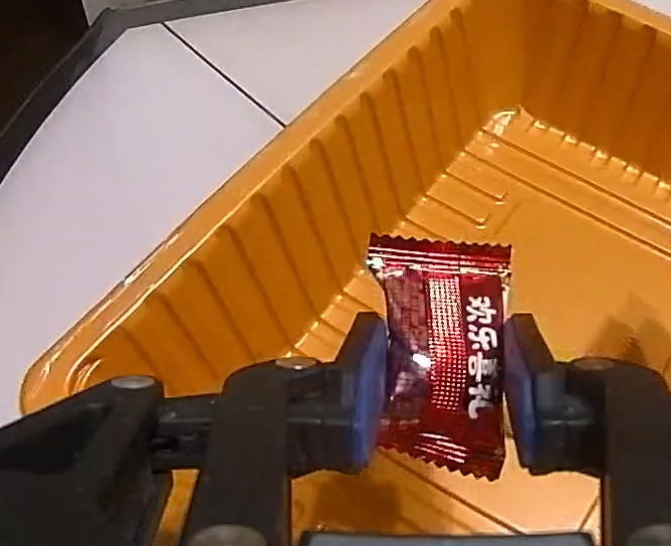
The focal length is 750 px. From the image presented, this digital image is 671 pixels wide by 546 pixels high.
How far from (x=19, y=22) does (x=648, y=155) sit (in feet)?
5.451

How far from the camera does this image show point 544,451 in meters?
0.102

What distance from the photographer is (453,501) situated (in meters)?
0.244

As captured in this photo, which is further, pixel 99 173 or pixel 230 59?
pixel 230 59

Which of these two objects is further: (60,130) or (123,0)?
(123,0)

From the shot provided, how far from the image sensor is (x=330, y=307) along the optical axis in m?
0.291

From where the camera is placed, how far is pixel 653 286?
286 millimetres

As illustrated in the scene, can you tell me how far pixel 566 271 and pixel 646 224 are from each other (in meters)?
0.046

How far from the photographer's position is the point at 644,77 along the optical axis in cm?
29.3

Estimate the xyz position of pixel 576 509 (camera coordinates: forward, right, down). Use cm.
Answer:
(23.8, 7.8, 8.3)

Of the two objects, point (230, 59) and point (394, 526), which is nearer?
point (394, 526)

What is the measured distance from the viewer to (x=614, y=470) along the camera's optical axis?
77 millimetres

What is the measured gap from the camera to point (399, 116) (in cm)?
28.7

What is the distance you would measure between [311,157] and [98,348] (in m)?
0.097

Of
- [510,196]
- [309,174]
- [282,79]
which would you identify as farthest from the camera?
[282,79]

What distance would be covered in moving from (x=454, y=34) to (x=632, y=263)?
0.395ft

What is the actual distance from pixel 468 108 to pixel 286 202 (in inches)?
4.40

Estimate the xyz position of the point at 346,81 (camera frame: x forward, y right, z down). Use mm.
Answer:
(267, 3, -69)

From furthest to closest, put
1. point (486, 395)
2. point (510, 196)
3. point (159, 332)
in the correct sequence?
point (510, 196) > point (159, 332) > point (486, 395)

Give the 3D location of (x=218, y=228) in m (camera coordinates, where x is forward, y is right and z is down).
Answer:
(0.234, -0.037, -0.013)

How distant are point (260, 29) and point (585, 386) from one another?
33.7 cm

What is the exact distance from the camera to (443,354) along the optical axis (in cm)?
15.8

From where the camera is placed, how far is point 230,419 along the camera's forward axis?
3.65 inches
